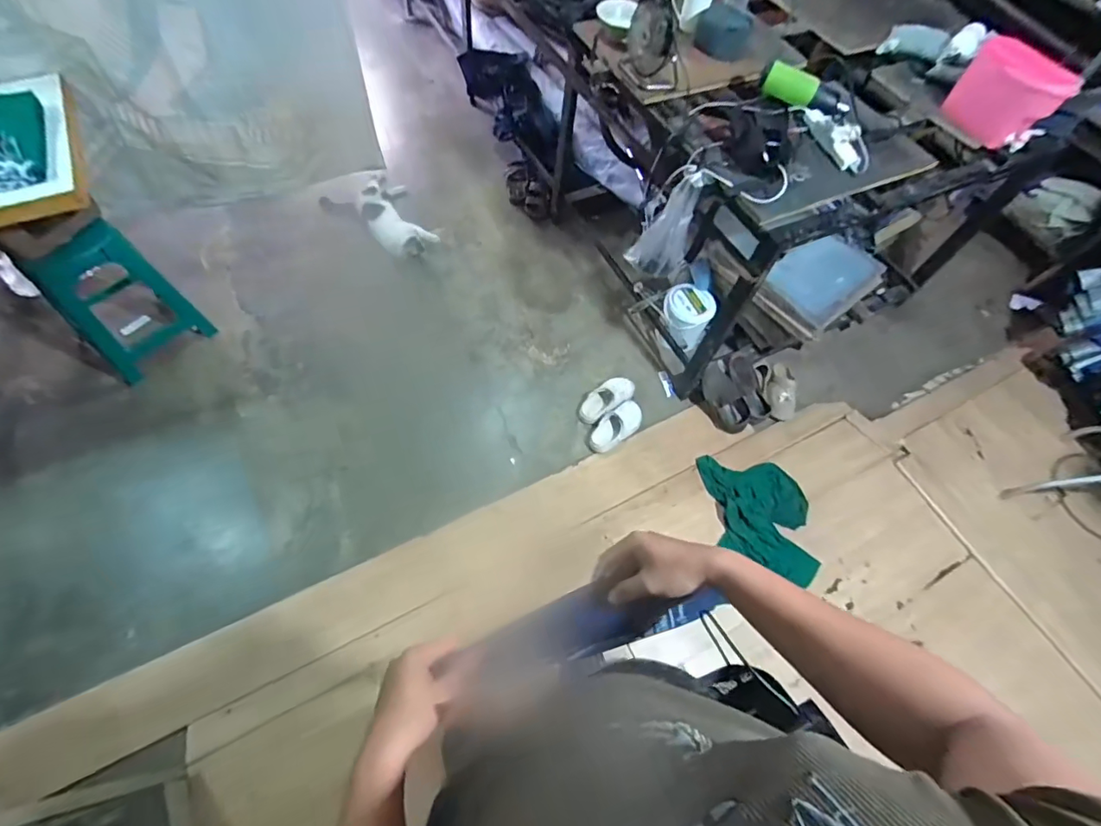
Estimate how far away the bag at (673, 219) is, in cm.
133.1
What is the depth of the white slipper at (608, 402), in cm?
185.8
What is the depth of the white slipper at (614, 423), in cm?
177.9
